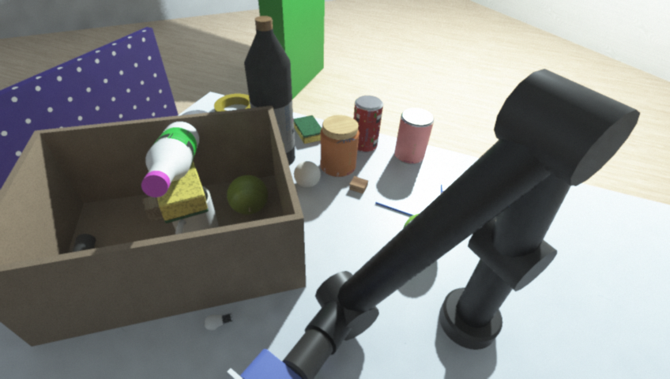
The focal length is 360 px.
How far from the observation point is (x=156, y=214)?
2.232 ft

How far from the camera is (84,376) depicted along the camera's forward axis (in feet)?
1.599

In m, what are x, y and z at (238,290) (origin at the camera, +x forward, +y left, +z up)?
(0.554, 0.149, -0.155)

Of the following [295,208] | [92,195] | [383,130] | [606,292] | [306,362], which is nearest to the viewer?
[306,362]

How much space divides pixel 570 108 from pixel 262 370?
40.3 centimetres

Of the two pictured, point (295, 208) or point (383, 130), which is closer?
point (295, 208)

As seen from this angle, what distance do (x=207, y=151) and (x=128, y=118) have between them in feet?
1.539

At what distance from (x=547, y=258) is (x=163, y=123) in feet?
2.071

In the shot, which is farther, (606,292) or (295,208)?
(606,292)

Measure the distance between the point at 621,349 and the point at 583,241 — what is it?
0.213m

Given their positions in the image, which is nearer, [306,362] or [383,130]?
[306,362]

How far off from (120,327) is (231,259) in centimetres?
21.1

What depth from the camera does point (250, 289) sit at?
56.1cm

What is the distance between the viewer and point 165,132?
1.908 ft

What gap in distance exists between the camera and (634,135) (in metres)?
2.131

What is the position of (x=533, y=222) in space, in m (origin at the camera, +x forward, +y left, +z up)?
(0.348, -0.192, -0.032)

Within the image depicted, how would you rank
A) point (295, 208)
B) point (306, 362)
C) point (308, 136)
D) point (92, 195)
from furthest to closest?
point (308, 136)
point (92, 195)
point (295, 208)
point (306, 362)

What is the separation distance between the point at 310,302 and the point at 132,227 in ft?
1.217

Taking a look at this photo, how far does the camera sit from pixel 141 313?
529mm

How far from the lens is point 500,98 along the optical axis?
240.7 cm

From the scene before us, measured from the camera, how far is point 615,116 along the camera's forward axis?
242 mm

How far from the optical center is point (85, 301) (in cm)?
47.9

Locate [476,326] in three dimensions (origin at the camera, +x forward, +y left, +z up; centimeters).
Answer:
(51.8, -20.3, -19.8)
